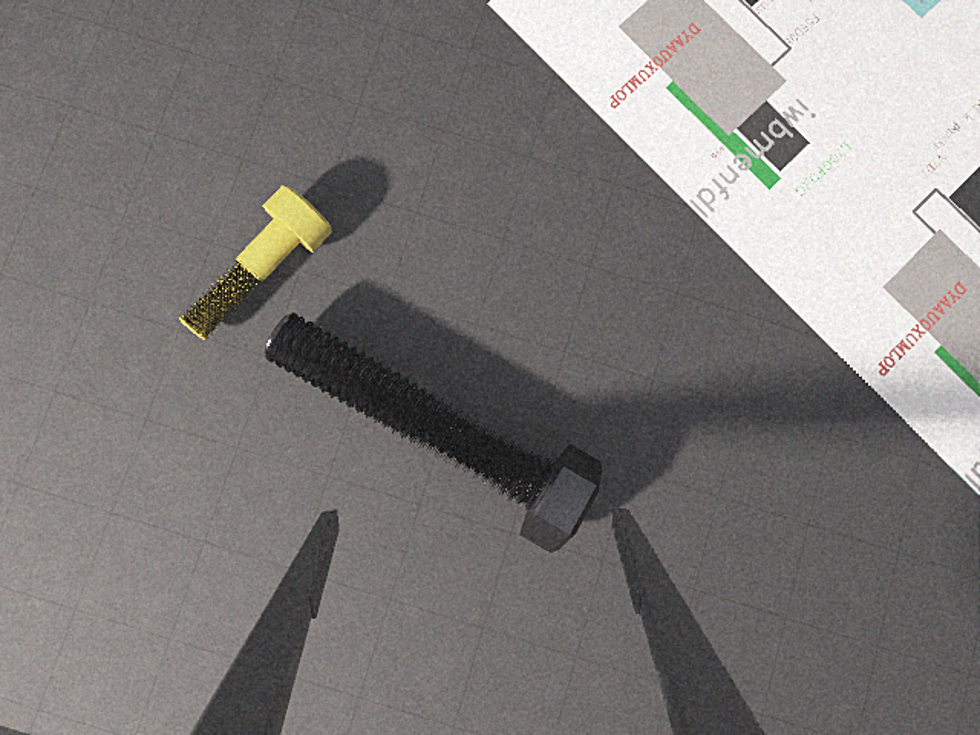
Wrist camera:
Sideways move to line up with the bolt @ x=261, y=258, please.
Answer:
Roughly 6 centimetres left for the bolt @ x=261, y=258.
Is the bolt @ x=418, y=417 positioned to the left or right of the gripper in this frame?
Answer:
The answer is left.
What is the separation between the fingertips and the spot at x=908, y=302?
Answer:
roughly 15 centimetres
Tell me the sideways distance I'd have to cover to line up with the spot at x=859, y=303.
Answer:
It comes to 12 centimetres right.
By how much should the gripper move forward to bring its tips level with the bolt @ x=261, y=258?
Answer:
Still 6 centimetres.
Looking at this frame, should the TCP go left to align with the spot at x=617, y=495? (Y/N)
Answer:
N.
